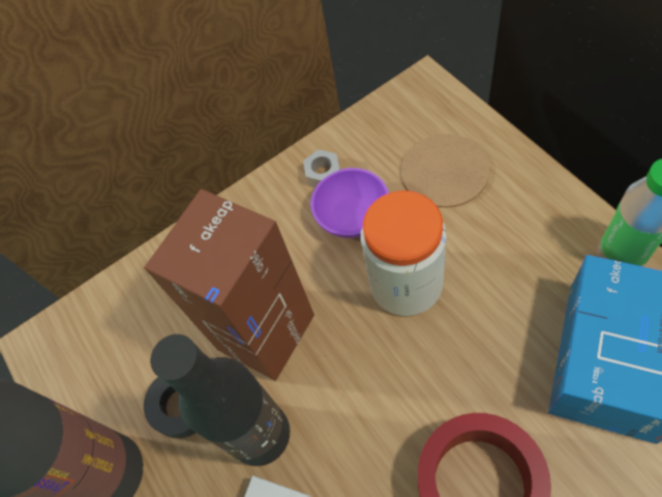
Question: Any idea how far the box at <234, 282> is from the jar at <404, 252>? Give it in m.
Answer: 0.15m.

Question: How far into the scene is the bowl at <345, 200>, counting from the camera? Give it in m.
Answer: 0.69m.

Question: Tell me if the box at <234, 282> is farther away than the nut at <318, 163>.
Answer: No.

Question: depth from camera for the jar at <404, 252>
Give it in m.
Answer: 0.52m.

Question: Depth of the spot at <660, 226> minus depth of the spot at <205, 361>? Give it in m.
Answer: 0.13m.

